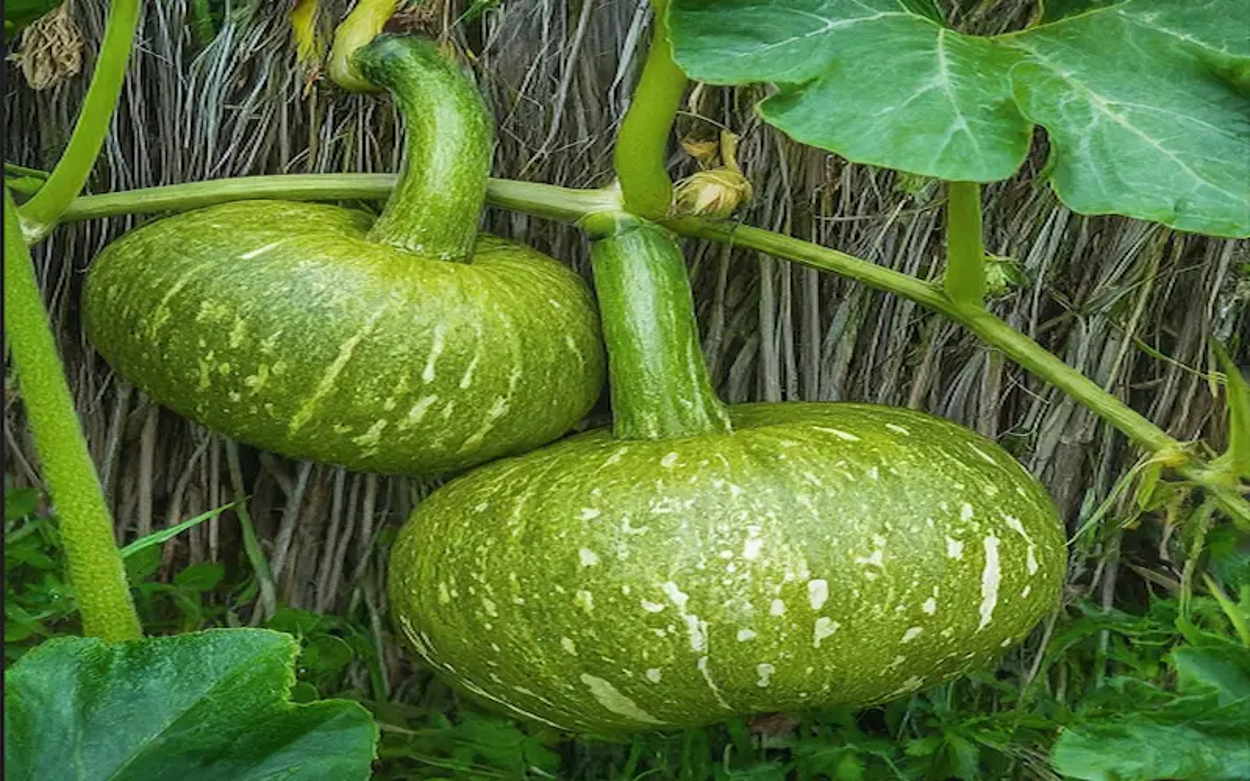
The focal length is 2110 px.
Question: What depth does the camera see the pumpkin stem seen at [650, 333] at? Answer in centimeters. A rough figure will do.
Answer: It's about 83 cm away.

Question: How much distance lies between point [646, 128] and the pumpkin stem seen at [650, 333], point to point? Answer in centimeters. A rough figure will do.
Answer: Roughly 8 cm.

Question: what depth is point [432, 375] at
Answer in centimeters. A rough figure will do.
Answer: Somewhere near 80 cm.

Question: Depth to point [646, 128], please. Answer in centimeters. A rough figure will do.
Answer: About 82 cm.

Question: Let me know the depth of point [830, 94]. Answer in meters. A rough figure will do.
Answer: Somewhere near 0.72 m.

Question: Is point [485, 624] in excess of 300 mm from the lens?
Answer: yes

